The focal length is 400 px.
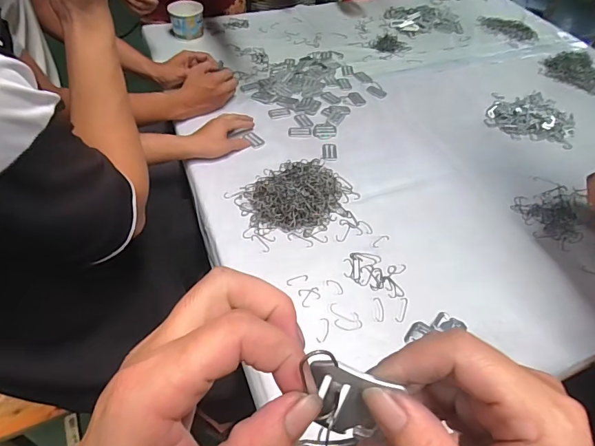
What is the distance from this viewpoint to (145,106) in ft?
2.699

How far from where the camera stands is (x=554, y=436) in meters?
0.133

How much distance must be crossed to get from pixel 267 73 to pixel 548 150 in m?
0.663

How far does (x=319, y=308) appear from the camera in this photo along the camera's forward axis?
0.586m

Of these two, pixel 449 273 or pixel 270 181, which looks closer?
pixel 449 273

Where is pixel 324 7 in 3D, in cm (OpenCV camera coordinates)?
(9.0, -71.2, 133.3)

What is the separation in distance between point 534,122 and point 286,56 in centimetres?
62.9

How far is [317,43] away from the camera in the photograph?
1145 millimetres

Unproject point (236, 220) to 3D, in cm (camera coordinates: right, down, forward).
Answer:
(-10.4, -0.4, 69.1)

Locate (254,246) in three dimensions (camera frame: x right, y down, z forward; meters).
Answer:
(-0.070, 0.037, 0.656)

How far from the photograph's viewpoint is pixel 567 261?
660 mm

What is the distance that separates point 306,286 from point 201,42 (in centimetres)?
84.0

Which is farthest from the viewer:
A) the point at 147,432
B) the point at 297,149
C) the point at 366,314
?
the point at 297,149

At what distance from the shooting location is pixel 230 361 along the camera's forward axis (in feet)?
0.461

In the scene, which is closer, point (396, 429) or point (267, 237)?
point (396, 429)

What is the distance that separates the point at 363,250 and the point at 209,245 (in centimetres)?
25.5

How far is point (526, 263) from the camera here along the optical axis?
2.135 ft

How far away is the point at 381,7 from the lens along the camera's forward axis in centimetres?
133.6

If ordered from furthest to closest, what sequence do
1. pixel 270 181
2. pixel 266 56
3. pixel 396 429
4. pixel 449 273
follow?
pixel 266 56, pixel 270 181, pixel 449 273, pixel 396 429

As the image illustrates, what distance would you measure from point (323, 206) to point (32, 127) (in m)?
0.467

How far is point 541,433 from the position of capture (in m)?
0.134

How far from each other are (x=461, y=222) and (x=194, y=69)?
0.637 meters

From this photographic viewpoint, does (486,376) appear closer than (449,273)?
Yes
